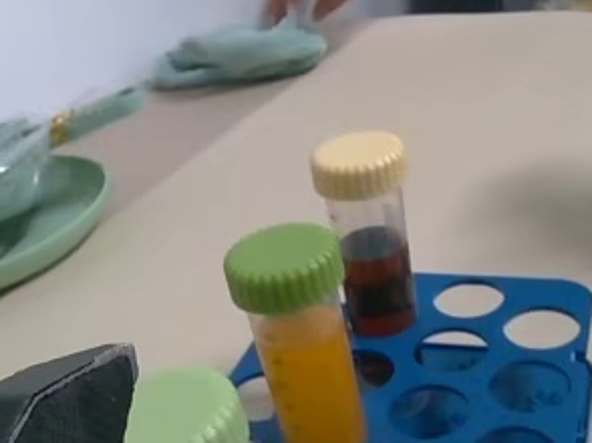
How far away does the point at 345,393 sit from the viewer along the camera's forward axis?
0.801 ft

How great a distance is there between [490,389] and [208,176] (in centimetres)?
37.8

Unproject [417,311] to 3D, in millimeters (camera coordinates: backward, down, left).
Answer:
(-312, 36, -48)

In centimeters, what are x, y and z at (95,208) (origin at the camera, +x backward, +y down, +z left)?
(-54.3, -0.8, 13.4)

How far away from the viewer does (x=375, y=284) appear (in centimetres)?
29.8

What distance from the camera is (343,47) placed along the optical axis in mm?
850

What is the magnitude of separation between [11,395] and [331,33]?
85.9 centimetres

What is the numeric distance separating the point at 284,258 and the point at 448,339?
0.113 metres

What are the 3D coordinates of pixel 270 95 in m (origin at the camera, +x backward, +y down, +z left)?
(-0.760, -0.116, 0.023)

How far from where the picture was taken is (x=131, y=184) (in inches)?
24.62

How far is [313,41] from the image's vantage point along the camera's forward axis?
79.8cm

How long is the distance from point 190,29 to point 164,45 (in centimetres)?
5.0

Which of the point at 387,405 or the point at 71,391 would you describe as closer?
the point at 71,391

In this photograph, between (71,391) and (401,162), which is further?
(401,162)

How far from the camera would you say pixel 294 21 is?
0.831 metres

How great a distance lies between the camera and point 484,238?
0.440 metres

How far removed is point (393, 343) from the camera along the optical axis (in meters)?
0.302

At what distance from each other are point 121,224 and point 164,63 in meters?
0.323

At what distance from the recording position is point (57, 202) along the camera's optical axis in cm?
57.7

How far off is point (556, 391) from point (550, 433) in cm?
2.9
